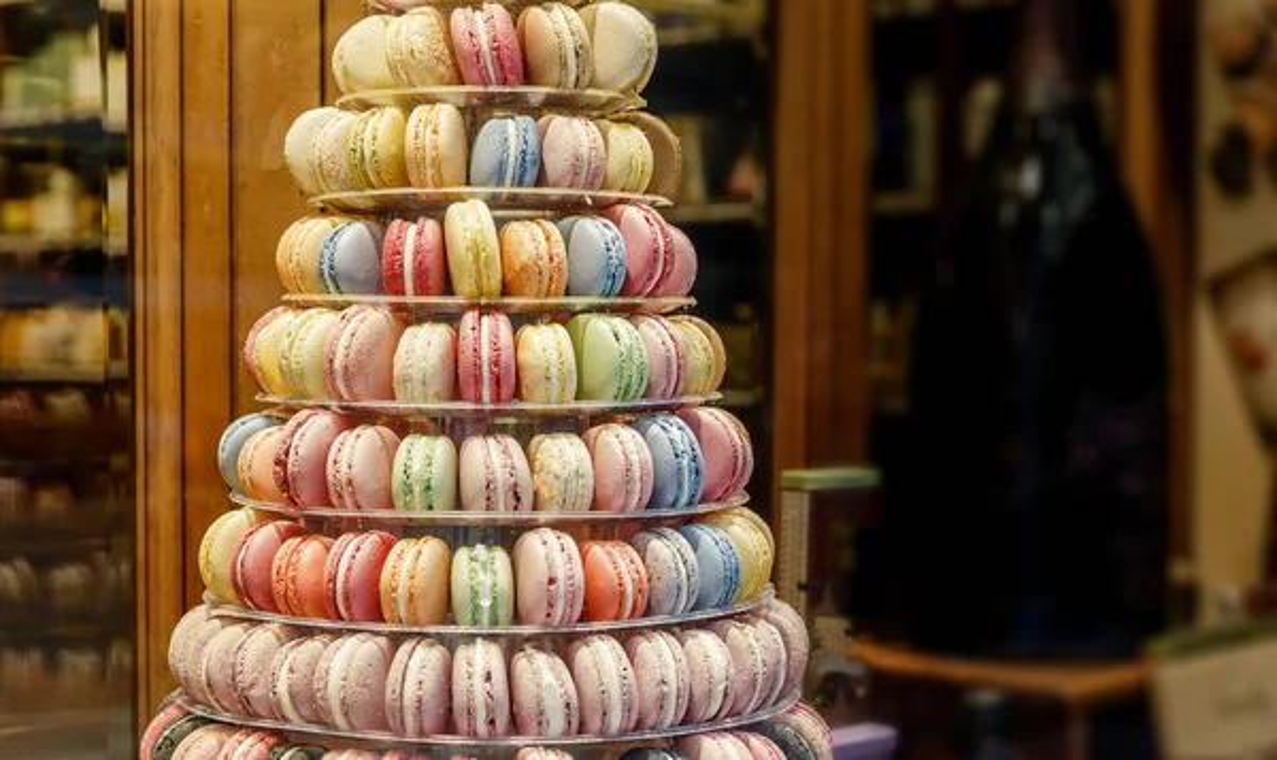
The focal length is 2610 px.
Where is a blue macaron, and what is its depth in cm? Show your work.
Position in the image: (673, 463)
Edge pixels: (660, 416), (684, 507)
Size in the image = √((684 − 660)² + (507 − 416)²) = 94 px
Real size ≈ 4.3 cm
Distance = focal length × real size / size in the image = 2610 × 4.3 / 94 = 119.4 cm
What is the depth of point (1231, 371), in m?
0.651
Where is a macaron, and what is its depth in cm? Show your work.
Position in the image: (548, 577)
Edge pixels: (543, 529), (554, 624)
Size in the image = √((554 − 543)² + (624 − 529)²) = 96 px
Real size ≈ 4.2 cm
Distance = focal length × real size / size in the image = 2610 × 4.2 / 96 = 114.2 cm
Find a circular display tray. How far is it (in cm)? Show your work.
Position in the image: (492, 739)
Edge pixels: (177, 697), (786, 709)
Size in the image = √((786 − 177)² + (709 − 697)²) = 609 px
Real size ≈ 26.8 cm
Distance = focal length × real size / size in the image = 2610 × 26.8 / 609 = 114.9 cm
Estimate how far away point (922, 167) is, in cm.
67.4
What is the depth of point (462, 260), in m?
1.161
